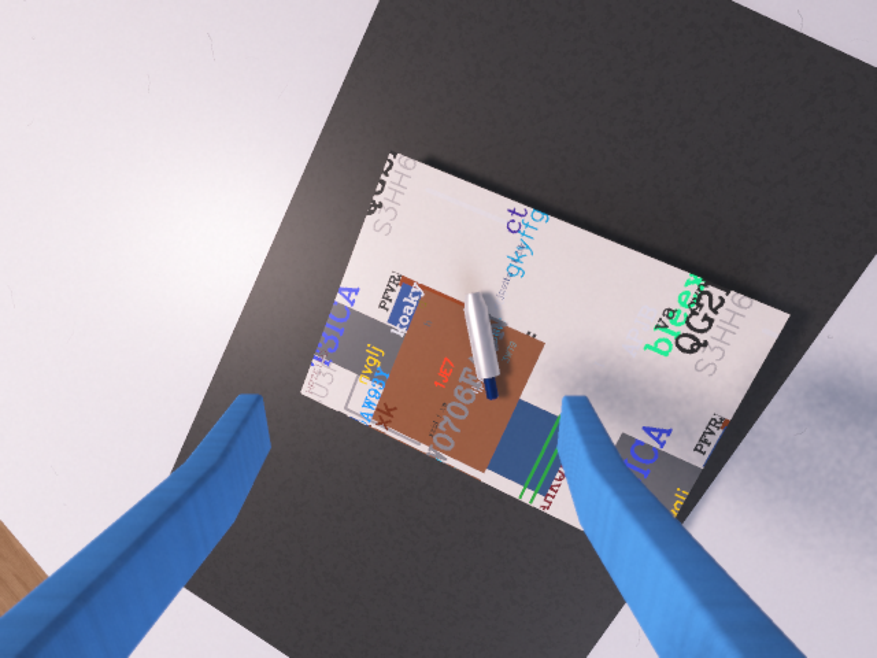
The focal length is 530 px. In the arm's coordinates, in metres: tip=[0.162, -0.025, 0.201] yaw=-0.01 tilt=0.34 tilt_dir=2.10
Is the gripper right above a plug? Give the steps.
Plug: pixel (481, 342)
Going straight down, the gripper lands at: (466, 354)
Gap right in the image: about 0.008 m
Gap up in the image: about 0.007 m
Image right, in the arm's axes = (cos(yaw), sin(yaw)) = (cos(-0.01), sin(-0.01)) = (1.000, -0.010)
Image up, in the arm's axes = (-sin(yaw), cos(yaw)) = (0.010, 1.000)
Move = gap right * image right + gap up * image up = 0.008 * (1.000, -0.010) + 0.007 * (0.010, 1.000) = (0.008, 0.007) m
Target = tip + move = (0.162, -0.025) + (0.008, 0.007) = (0.170, -0.018) m
Distance to move = sqrt(0.008^2 + 0.007^2) = 0.011 m
Lined up (within 0.02 m)? 0.011 < 0.02, so yes
